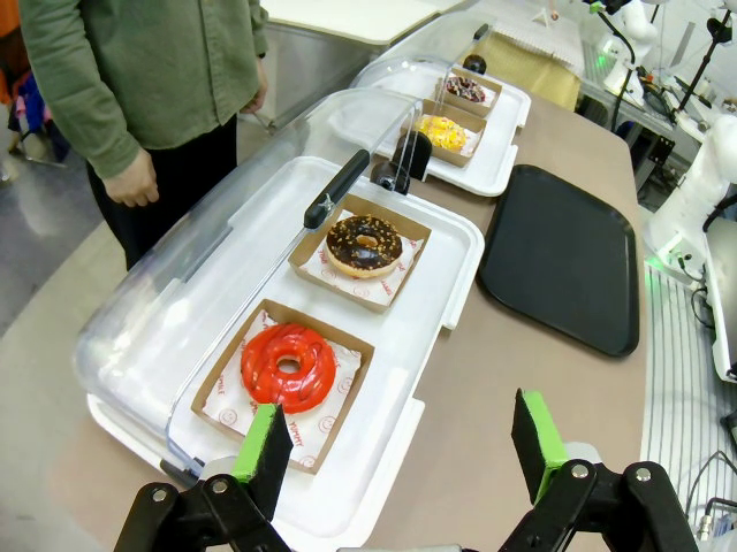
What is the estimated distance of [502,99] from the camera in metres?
0.871

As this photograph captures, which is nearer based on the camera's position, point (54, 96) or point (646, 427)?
point (54, 96)

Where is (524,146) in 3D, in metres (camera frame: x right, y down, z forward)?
(0.314, -0.273, 0.770)

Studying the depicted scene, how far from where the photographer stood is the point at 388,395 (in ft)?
1.395

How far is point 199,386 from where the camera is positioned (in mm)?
392

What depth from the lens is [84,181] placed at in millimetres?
1633

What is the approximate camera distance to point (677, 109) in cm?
148.3

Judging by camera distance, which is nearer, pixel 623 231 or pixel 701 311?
pixel 623 231

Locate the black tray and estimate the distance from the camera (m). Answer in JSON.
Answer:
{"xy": [563, 257], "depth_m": 0.597}

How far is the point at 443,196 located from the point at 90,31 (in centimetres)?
59.9

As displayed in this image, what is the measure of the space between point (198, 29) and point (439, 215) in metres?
0.468

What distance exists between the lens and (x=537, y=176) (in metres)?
0.708

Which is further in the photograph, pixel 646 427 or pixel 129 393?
pixel 646 427

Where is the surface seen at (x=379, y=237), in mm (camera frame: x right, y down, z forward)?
(14, -57, 526)

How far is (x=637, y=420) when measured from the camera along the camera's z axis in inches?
17.54

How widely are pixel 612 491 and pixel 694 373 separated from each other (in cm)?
85.8

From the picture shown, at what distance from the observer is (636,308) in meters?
0.549

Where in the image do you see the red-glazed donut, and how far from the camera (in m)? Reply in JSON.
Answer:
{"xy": [288, 366], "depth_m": 0.411}

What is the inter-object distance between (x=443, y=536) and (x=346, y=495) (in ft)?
0.347
